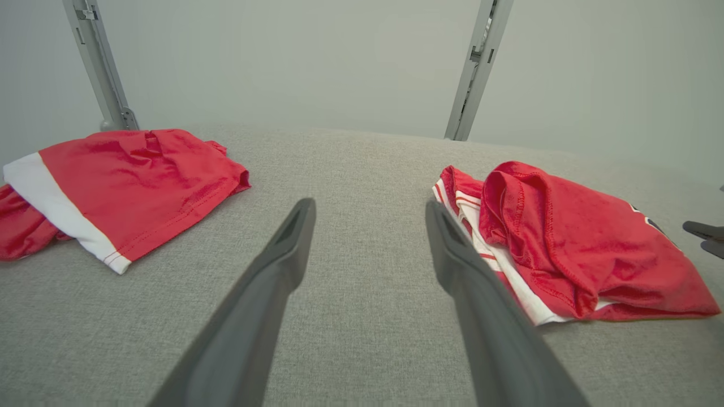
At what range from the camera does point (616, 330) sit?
0.694ft

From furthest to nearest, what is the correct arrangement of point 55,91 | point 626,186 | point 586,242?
1. point 55,91
2. point 626,186
3. point 586,242

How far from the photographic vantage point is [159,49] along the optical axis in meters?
0.730

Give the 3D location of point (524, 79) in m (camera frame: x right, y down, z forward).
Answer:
(0.453, -0.316, 0.753)

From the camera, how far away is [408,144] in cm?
45.5

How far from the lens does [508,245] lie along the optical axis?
0.229 m

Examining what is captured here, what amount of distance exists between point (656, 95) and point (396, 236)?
1001 mm

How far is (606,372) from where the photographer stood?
7.43 inches

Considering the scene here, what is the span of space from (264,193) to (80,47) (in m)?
0.716

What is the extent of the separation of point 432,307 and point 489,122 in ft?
2.485

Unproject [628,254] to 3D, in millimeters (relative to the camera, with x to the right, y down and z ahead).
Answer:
(226, 51, 223)

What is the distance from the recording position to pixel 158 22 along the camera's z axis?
0.694 m

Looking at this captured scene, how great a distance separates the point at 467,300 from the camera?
7.1cm

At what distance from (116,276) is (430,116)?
0.787m

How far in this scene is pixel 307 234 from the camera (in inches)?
3.65

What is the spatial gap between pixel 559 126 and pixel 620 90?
0.176m

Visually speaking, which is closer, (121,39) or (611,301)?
(611,301)

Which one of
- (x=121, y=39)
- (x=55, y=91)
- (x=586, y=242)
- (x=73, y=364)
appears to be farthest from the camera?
(x=121, y=39)

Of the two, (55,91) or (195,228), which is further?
(55,91)

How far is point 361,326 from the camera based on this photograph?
19.8cm

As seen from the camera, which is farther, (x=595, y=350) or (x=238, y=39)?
(x=238, y=39)

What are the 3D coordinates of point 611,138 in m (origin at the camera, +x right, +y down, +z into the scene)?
(0.774, -0.170, 0.827)

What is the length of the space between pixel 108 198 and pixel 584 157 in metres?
0.705
